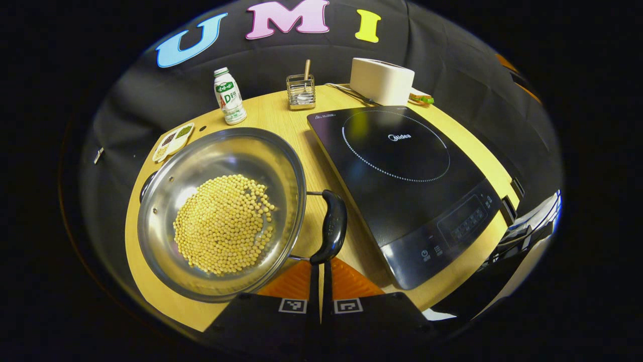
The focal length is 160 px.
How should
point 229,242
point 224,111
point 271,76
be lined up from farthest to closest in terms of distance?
point 271,76 > point 224,111 > point 229,242

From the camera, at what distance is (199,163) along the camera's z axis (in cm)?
22.9

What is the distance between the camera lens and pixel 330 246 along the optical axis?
11.4 centimetres

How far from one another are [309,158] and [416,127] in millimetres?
222

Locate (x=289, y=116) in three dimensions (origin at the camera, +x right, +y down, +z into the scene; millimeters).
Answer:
(-84, -206, 390)

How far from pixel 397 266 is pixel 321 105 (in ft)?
1.533

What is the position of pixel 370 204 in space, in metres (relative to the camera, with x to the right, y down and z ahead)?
(0.055, 0.026, 0.170)

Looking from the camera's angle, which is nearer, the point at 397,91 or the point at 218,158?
the point at 218,158

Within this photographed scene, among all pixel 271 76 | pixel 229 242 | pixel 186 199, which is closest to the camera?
pixel 229 242

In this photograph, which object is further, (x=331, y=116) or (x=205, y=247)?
(x=331, y=116)

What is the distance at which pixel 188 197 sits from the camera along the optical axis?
216 mm

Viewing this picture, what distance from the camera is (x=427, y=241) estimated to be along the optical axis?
0.139 meters

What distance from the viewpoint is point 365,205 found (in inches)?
6.69

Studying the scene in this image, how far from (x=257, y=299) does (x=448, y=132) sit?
0.559 metres

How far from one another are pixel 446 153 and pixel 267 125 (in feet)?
1.330

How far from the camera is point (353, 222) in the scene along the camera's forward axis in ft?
0.665

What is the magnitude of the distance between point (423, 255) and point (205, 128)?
0.619 meters

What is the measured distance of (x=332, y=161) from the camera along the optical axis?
0.211m

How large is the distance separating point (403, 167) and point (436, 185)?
56mm

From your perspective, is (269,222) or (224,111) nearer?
(269,222)

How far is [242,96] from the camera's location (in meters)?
0.559

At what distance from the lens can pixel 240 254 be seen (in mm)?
170

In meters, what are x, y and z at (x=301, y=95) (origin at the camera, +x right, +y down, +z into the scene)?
(-0.054, -0.276, 0.377)
